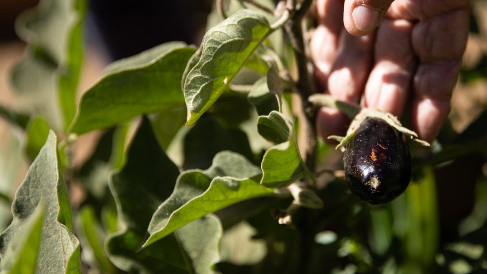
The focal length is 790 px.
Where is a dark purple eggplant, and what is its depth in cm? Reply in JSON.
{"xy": [377, 162], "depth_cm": 38.3}
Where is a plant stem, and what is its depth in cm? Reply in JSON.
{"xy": [304, 90], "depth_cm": 45.8}
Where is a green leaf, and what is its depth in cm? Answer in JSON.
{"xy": [53, 47], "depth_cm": 58.8}
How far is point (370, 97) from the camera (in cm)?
47.4
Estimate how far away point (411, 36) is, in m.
0.481
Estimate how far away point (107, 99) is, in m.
0.431
